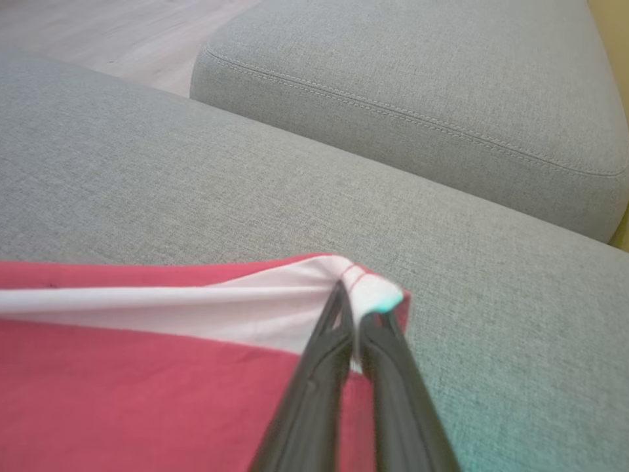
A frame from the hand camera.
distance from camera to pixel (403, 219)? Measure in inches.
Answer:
Somewhere near 7 in.
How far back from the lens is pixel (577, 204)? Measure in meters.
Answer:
Somewhere near 0.31 m.
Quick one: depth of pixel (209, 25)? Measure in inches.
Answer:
I'd say 55 in.
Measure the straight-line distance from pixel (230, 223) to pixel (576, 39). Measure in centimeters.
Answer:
My estimate is 62 cm.
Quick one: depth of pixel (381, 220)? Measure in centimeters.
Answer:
About 18 cm.
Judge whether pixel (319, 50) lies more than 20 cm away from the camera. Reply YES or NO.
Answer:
YES
